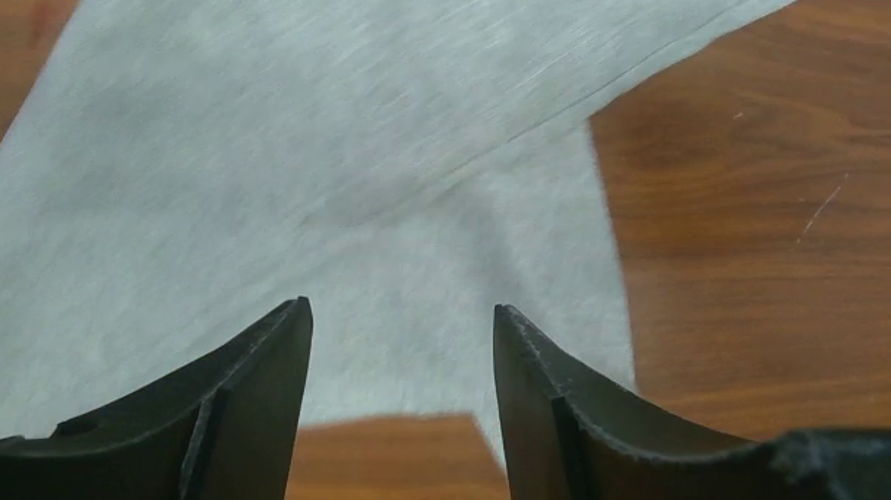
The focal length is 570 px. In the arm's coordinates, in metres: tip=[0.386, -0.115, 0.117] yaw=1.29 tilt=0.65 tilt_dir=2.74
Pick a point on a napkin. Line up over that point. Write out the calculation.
Napkin: pixel (394, 56)
Spot straight below the gripper: (388, 232)
Error right in the picture ≈ 0.003 m
Error up in the picture ≈ 0.074 m
Picture right, in the arm's axes = (cos(yaw), sin(yaw)) = (cos(1.29), sin(1.29)) = (0.277, 0.961)
Picture up, in the arm's axes = (-sin(yaw), cos(yaw)) = (-0.961, 0.277)
Move = error right × picture right + error up × picture up = 0.003 × (0.277, 0.961) + 0.074 × (-0.961, 0.277) = (-0.070, 0.023) m
Target = tip + move = (0.386, -0.115) + (-0.070, 0.023) = (0.316, -0.092) m
Distance to move = √((-0.070)² + 0.023²) = 0.074 m
Lined up before moving (within 0.02 m)? 0.074 ≥ 0.02, so no
